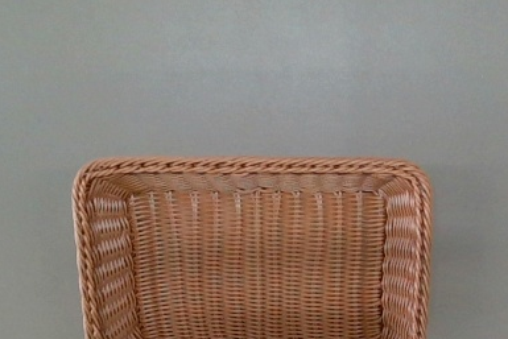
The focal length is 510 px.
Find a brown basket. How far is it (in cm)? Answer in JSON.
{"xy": [239, 276], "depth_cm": 55.5}
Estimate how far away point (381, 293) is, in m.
0.556
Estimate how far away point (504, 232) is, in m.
0.546
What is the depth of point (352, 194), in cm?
53.3
